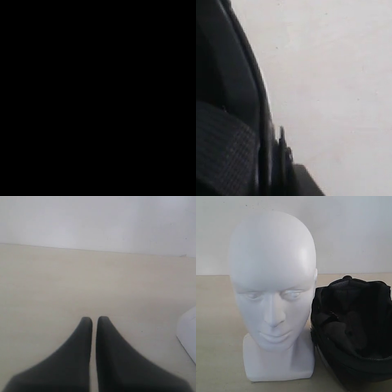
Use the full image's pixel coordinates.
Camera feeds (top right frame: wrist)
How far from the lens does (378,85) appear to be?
0.258 metres

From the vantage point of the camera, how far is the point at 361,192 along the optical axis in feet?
0.800

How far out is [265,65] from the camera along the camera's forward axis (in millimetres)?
271

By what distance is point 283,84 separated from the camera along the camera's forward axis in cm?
26.7

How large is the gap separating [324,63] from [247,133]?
0.166m

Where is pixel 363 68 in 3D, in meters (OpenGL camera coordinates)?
(0.050, 0.022, -0.262)

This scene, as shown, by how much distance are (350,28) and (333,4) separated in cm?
2.4

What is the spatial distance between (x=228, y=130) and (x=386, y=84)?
0.174 m

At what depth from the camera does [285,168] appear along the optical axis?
0.113 meters

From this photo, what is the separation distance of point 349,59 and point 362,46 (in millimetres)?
14

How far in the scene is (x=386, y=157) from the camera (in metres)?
0.247

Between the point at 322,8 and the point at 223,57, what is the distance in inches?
6.84

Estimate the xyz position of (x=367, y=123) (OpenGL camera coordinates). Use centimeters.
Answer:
(5.1, -1.8, -25.3)

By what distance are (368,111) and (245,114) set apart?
6.15 inches

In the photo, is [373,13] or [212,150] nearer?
[212,150]

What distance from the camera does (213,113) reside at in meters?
0.109

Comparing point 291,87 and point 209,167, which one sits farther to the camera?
point 291,87

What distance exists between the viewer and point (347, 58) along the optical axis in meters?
0.265

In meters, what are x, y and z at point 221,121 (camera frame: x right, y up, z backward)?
(-0.023, -0.007, -0.108)

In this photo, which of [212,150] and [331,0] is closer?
[212,150]

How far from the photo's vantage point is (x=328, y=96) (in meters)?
0.260
